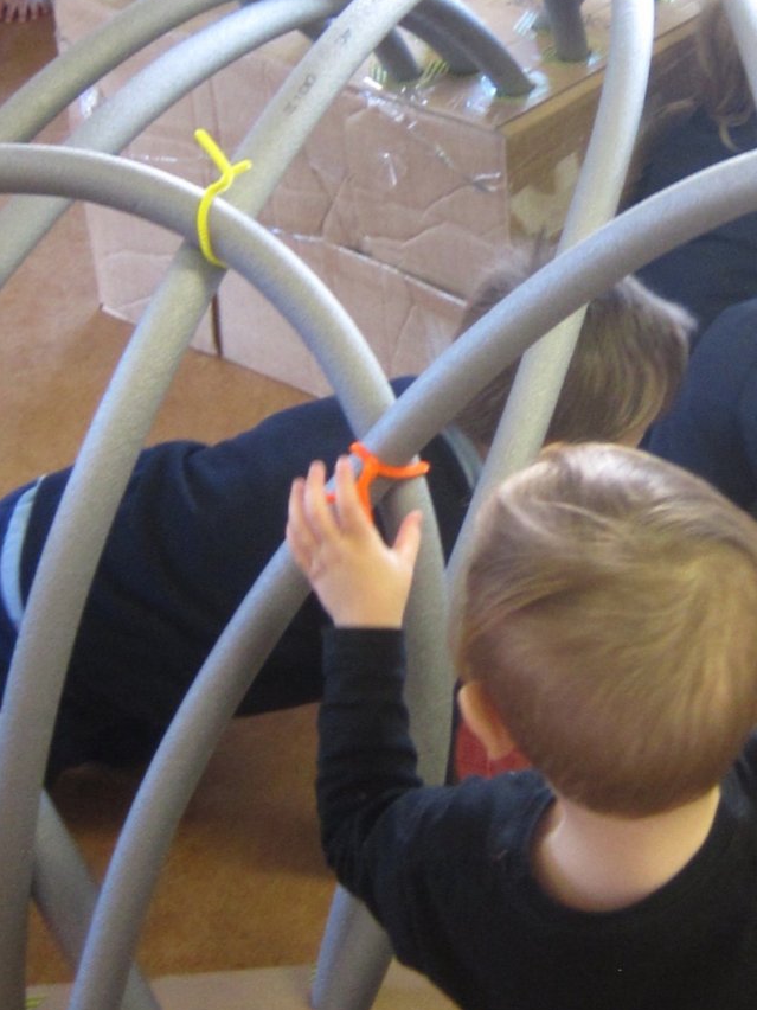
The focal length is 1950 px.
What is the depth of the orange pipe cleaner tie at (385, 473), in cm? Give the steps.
Edges: (364, 509), (428, 461)
True span ~ 4.3 cm
Span in the image = sqrt((428 - 364)**2 + (509 - 461)**2) = 80 px
Distance from the camera = focal length * true span / span in the image = 1950 * 4.3 / 80 = 104.8 cm
